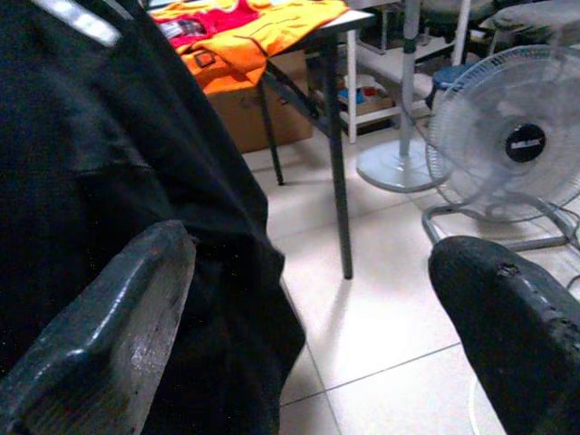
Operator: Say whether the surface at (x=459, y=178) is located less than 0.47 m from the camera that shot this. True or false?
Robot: false
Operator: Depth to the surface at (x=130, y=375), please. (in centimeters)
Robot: approx. 6.5 cm
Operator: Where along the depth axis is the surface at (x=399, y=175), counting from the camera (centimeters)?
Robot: approx. 132.9 cm
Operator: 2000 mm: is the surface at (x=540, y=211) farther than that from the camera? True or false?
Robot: false
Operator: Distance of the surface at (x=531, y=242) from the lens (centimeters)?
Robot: approx. 101.6 cm
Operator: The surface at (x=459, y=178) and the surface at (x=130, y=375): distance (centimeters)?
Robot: approx. 106.4 cm
